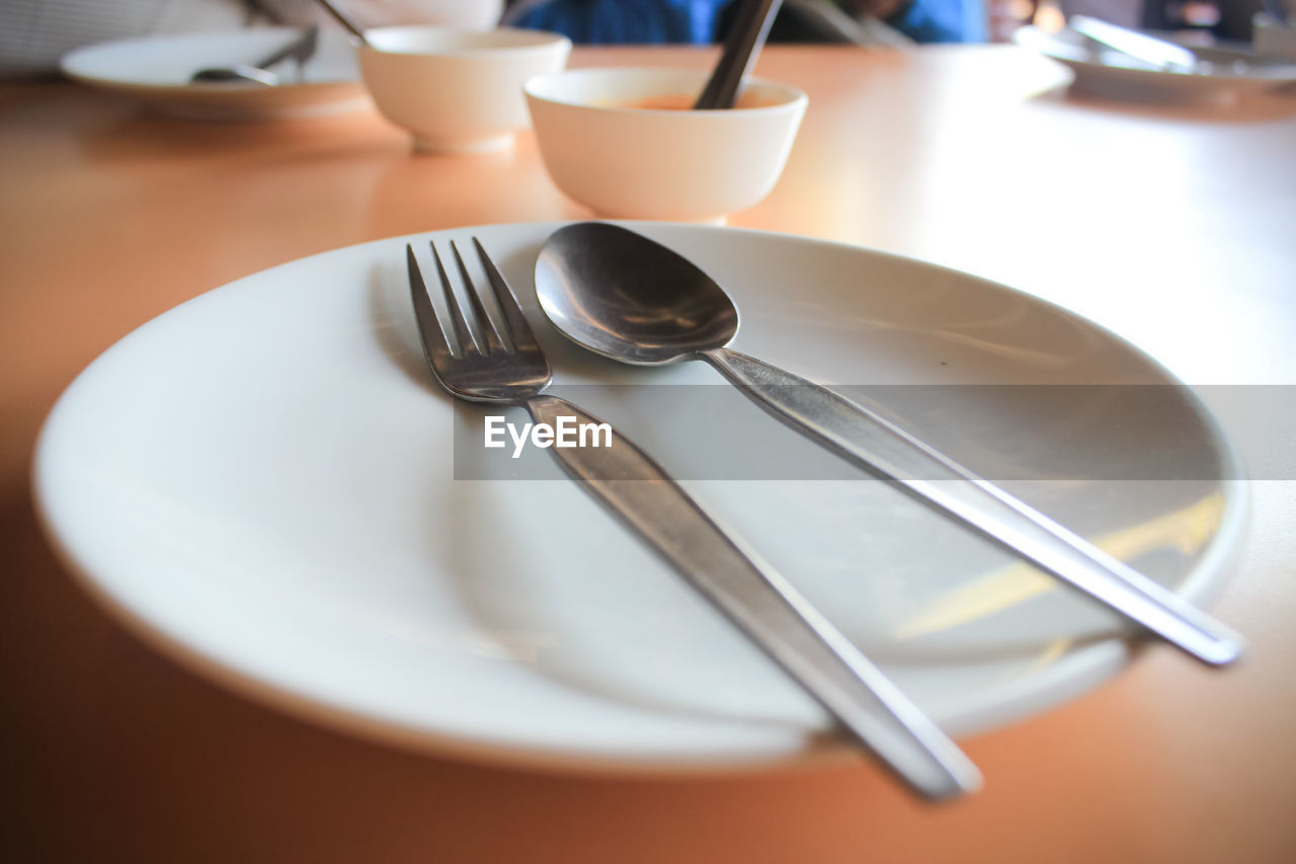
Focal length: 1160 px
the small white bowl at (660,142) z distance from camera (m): 0.378
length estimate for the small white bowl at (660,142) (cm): 8.5
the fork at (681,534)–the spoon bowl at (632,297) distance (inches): 4.5
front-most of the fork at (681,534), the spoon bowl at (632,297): fork
